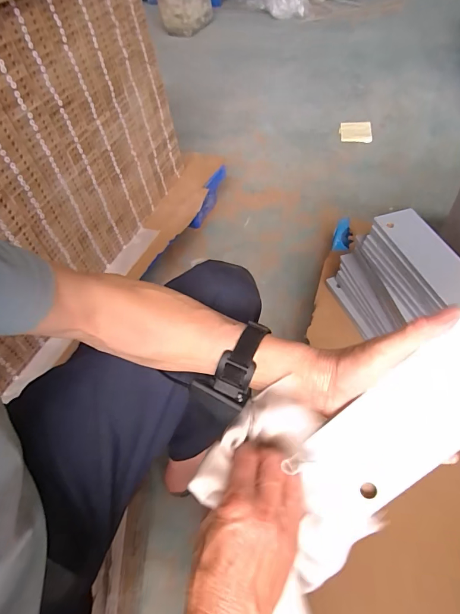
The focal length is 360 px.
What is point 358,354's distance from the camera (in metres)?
0.299

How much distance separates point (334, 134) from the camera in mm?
1458

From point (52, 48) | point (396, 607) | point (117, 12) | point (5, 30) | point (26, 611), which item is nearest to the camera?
point (26, 611)

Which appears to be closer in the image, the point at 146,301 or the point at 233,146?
the point at 146,301

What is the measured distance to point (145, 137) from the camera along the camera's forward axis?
3.160 ft

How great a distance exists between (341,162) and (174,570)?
1322 millimetres

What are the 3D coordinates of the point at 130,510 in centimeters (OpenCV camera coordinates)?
(-17.8, 37.8, 69.8)

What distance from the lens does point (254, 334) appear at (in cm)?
34.8

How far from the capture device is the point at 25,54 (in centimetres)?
63.5

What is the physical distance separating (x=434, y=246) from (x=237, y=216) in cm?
75.1

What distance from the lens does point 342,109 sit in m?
1.502

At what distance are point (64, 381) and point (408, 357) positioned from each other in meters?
0.370

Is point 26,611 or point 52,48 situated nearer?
point 26,611

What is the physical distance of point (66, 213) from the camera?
796mm

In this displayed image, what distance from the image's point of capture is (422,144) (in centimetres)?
133.8

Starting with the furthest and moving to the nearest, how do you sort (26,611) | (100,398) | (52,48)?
1. (52,48)
2. (100,398)
3. (26,611)

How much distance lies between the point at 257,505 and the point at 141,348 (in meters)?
0.178

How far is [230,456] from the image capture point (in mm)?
336

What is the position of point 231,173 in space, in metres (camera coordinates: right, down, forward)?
(0.017, -0.489, 1.310)

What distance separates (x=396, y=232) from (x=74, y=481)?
61.7cm

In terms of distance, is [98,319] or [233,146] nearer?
[98,319]

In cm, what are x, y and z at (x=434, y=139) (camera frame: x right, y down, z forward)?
(80.4, -65.1, 133.1)

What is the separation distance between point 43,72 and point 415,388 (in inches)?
31.09
